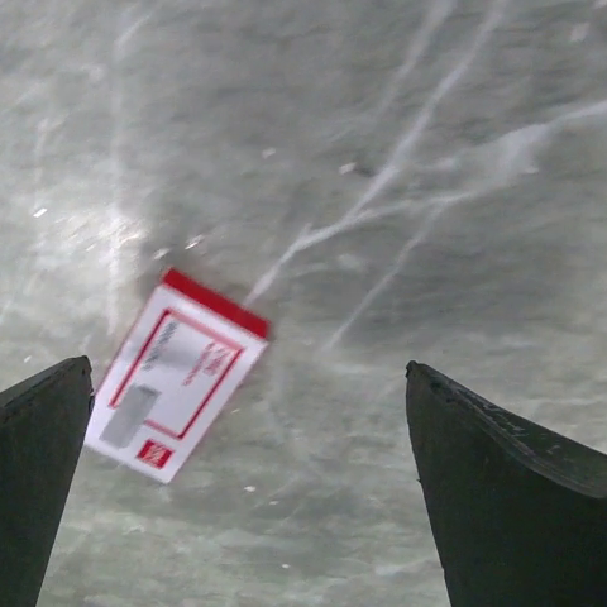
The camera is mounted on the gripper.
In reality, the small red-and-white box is 3.8 cm wide.
